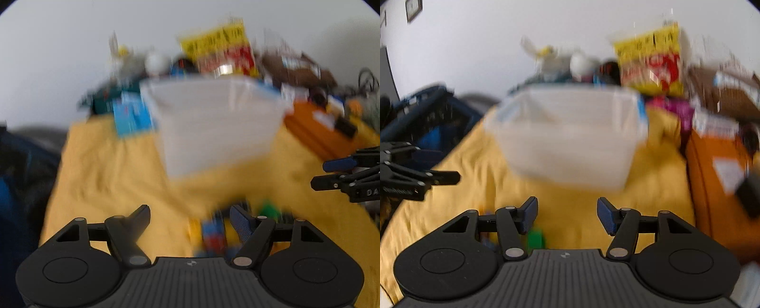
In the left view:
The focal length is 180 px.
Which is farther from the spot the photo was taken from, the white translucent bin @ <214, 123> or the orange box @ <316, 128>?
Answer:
The orange box.
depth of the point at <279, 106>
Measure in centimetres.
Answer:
About 27.4 cm.
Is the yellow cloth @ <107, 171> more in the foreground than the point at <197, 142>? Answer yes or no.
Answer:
No.
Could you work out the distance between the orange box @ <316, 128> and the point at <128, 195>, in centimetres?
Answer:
About 48.2 cm.
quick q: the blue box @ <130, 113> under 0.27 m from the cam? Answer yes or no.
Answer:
No.
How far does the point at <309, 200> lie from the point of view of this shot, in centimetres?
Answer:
About 28.8 cm.
